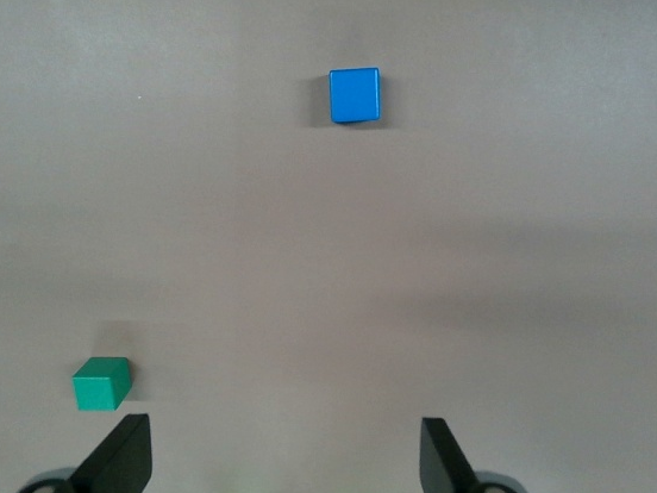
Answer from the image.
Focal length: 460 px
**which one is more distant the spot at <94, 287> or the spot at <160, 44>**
The spot at <94, 287>

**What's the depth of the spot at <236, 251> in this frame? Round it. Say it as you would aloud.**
Fifty-six centimetres

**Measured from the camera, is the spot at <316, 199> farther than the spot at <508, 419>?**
No

